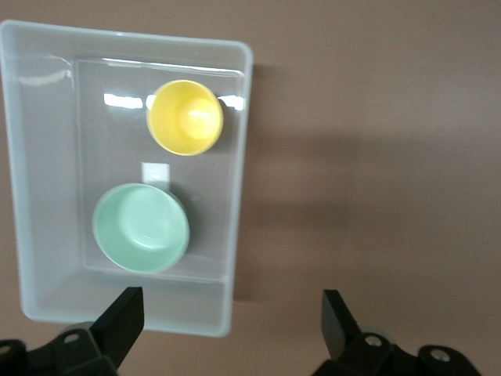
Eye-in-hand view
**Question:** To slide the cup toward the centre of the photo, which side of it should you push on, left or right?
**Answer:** Left.

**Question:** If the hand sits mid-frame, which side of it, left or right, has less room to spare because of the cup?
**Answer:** Left.

